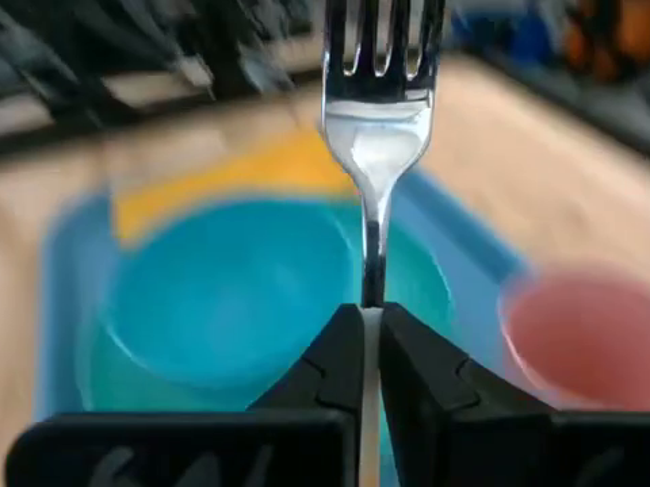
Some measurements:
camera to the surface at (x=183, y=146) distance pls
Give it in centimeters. 55.9cm
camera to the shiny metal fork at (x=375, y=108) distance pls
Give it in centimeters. 10.3cm
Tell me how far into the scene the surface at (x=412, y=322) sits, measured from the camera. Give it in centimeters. 9.3cm
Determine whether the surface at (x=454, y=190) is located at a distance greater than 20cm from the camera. yes
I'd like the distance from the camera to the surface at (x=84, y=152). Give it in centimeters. 56.8cm
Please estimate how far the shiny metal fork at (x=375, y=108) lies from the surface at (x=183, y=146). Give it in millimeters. 504mm
